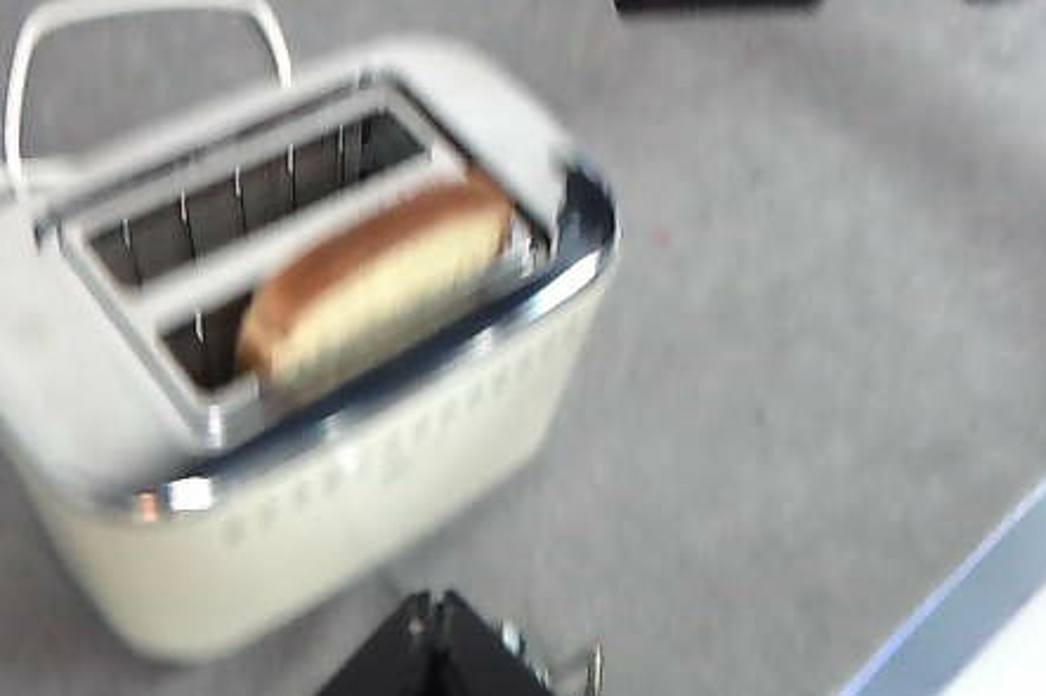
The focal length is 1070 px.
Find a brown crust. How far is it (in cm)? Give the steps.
Pixel: (298, 289)
Edges: (239, 343), (489, 182)
Size in pixels = sqrt((489 - 239)^2 + (343 - 182)^2) = 297 px
Actual size ≈ 10.4 cm
Depth = focal length * actual size / size in pixels = 1070 * 10.4 / 297 = 37.5 cm
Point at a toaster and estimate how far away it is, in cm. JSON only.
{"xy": [208, 501], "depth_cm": 34.7}
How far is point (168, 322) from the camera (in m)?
0.38
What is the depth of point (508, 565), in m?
0.54
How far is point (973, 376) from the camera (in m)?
0.64
